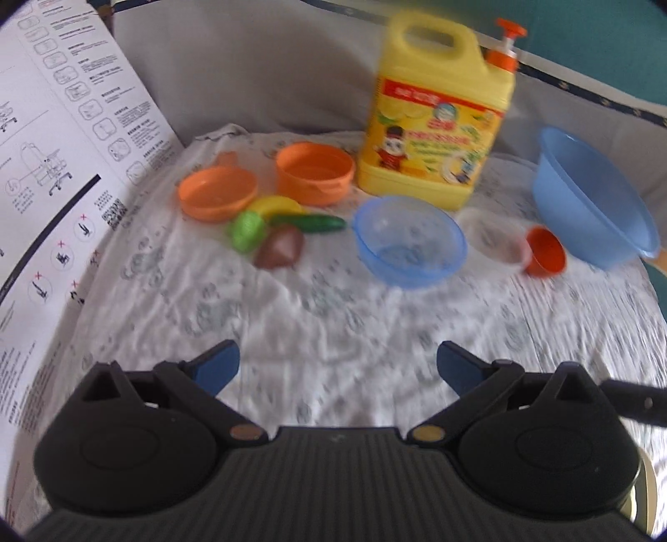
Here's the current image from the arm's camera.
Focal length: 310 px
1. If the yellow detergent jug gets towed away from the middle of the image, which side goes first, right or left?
right
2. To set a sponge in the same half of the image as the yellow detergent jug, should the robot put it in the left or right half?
right
